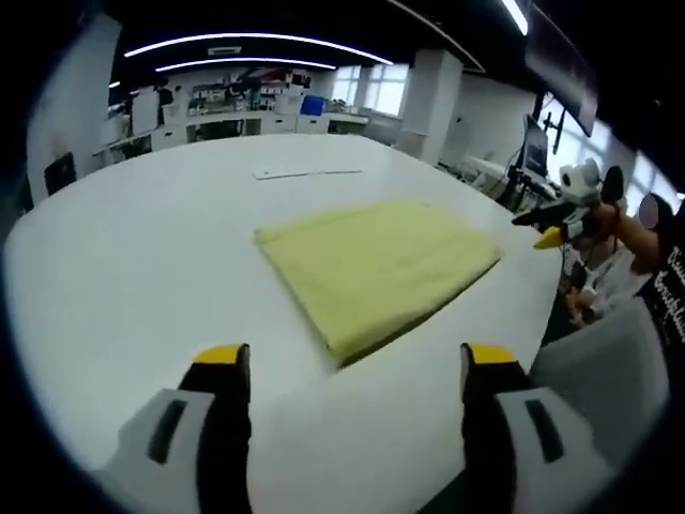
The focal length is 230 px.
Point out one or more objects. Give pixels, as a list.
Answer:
- white table (128, 257)

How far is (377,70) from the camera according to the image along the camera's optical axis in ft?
16.088

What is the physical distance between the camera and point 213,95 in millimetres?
4019

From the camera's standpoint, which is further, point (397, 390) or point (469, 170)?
point (469, 170)

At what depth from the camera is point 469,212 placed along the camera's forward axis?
531 millimetres

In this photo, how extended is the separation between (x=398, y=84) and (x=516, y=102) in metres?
3.064

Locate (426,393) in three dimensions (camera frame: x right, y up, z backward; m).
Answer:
(0.064, -0.123, -0.160)

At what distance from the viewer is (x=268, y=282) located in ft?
0.767

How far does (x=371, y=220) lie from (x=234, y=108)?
151.42 inches

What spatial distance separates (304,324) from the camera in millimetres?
201

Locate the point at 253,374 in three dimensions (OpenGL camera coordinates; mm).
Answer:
(-81, -99, -150)

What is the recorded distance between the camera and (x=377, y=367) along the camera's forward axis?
0.580 feet

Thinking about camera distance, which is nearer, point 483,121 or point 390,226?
point 390,226

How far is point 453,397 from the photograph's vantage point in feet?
0.514

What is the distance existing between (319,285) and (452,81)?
5139 mm

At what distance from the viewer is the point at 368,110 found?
4968mm

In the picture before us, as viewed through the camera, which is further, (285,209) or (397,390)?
(285,209)

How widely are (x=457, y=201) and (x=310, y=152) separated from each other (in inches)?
19.63
